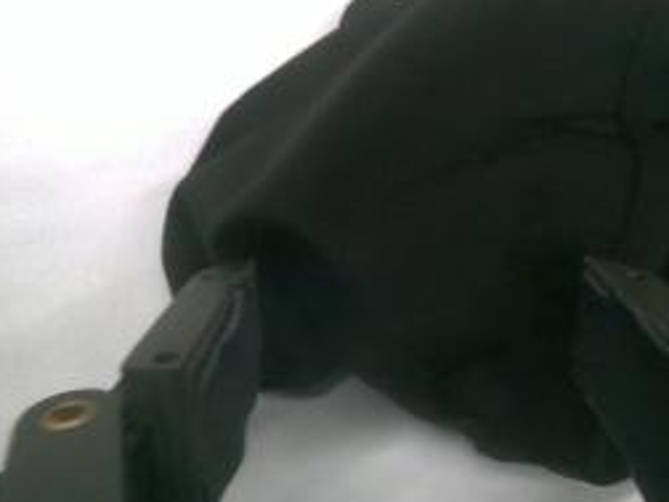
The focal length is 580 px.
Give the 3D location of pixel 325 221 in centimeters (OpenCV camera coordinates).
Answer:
(-0.1, -0.5, 9.9)

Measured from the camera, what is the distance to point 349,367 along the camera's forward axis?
0.111 metres

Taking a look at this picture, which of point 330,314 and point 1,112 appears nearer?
point 330,314

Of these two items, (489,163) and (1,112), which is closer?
(489,163)

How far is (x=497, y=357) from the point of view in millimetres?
103

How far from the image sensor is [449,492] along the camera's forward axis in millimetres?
117

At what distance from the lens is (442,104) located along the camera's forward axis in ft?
0.355

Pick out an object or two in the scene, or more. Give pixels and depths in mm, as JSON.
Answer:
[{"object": "black garment", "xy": [489, 147], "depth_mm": 114}]

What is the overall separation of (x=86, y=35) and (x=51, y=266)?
2.89 inches

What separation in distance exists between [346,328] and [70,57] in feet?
0.382

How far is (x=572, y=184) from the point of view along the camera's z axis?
11.5 cm

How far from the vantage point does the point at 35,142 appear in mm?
146

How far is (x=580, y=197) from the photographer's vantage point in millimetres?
114

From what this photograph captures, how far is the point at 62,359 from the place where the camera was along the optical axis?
0.121 m

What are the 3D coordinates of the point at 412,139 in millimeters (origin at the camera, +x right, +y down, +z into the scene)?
(15, -20, 106)

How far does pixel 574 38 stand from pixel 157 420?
0.110 metres

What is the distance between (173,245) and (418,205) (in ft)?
0.176

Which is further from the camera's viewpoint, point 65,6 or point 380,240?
point 65,6
